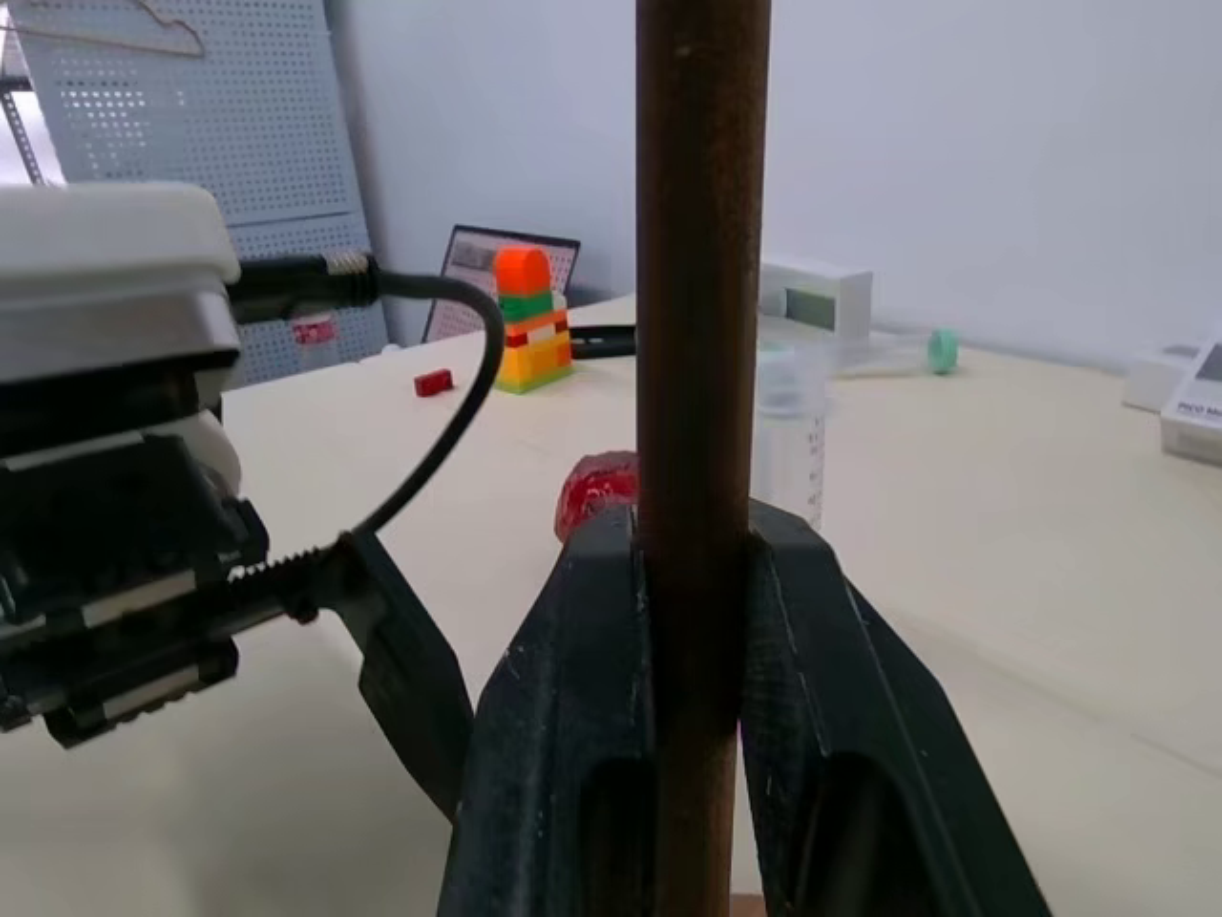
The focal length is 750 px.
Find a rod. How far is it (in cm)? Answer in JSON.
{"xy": [701, 48], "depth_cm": 6.6}
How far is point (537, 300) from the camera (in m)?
0.61
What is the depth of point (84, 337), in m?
0.11
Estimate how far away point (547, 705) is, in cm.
6.1
